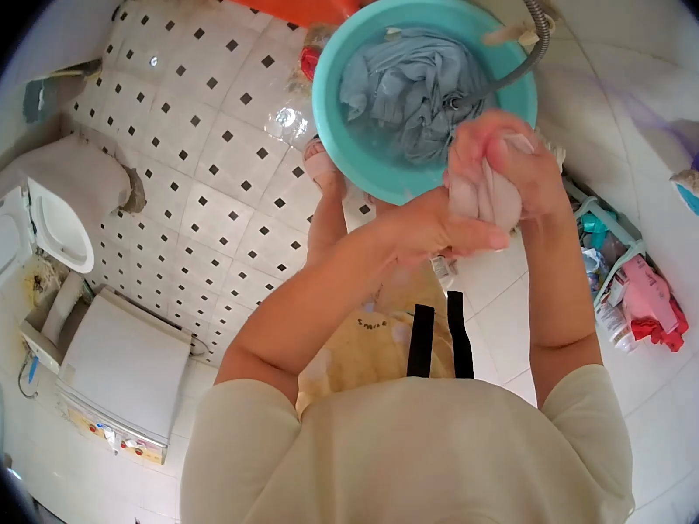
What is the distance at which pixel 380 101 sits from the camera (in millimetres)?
418

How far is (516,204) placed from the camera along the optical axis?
17.9 centimetres

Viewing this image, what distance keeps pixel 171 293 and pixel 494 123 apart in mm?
1610

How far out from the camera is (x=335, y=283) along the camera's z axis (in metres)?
0.26

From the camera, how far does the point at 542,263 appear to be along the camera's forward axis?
221 mm

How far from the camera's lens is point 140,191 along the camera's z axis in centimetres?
88.5

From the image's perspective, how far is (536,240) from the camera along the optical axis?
217mm

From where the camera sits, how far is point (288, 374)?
0.27 metres

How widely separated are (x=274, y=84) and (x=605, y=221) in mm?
1038

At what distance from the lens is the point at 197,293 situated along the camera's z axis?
128.3 cm

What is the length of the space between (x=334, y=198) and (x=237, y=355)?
66.4 cm

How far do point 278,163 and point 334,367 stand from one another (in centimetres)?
75.7

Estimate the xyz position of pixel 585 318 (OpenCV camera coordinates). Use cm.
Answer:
(25.3, 6.0, 20.1)

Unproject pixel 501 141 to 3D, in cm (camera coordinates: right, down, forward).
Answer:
(10.4, -8.5, 15.0)

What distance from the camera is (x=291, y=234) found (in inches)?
43.50

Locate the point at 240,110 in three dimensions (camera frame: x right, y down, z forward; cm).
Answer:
(-38.0, -51.6, 75.9)
